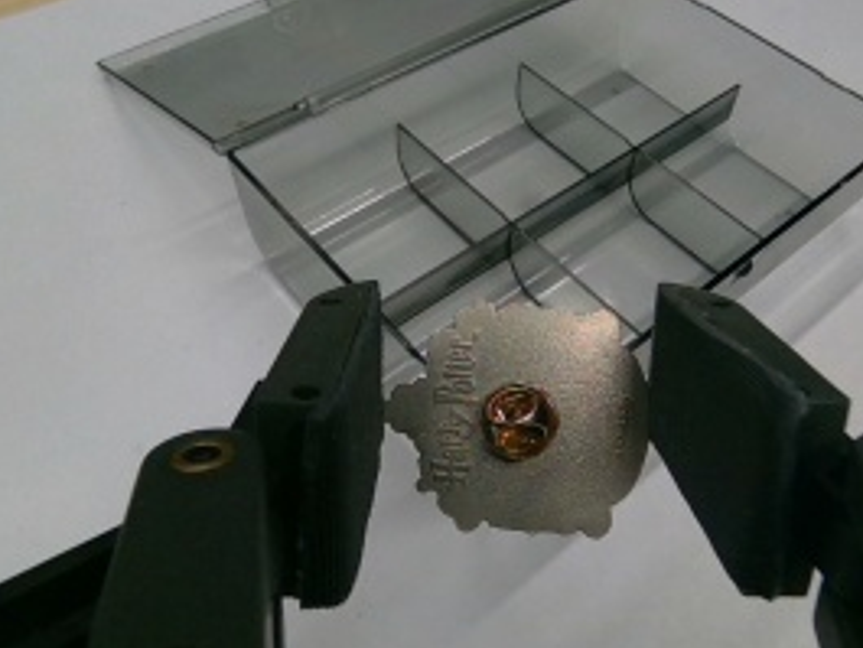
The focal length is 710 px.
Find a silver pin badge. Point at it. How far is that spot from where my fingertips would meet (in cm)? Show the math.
Where the fingertips would meet: at (529, 383), depth ≈ 11.4 cm
Silver pin badge: at (519, 415), depth ≈ 10.3 cm
Ahead = object depth - fingertip depth = 10.3 - 11.4 = -1.1 cm
Right of the fingertips ≈ -0.2 cm
Down from the fingertips ≈ 0.4 cm
Straight-line distance = √(ahead² + right² + down²) = √((-1.1)² + (-0.2)² + 0.4²) = 1.2 cm
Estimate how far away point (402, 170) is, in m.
0.266
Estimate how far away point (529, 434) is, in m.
0.103
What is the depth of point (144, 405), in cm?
20.9
